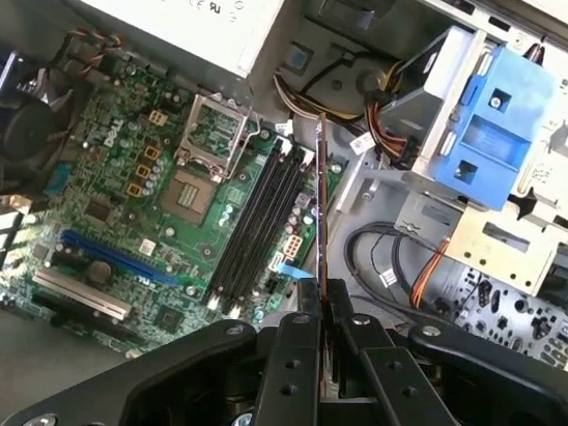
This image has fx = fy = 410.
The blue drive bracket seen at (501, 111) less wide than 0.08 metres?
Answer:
Yes.
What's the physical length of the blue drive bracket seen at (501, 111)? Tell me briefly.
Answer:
Approximately 0.082 metres.
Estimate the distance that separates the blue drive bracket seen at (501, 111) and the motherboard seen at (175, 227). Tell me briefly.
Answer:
0.276 metres
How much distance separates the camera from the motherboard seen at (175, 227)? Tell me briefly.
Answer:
Roughly 0.369 metres from the viewpoint.
